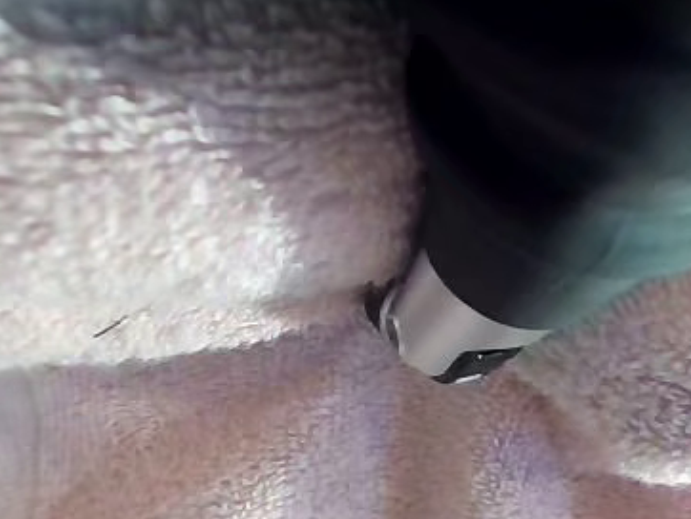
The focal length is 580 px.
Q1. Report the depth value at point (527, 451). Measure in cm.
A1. 11 centimeters.

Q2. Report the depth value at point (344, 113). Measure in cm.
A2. 9 centimeters.

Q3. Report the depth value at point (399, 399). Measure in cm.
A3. 12 centimeters.

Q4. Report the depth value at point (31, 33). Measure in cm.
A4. 8 centimeters.

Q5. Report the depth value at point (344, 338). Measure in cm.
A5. 13 centimeters.

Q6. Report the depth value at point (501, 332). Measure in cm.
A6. 8 centimeters.

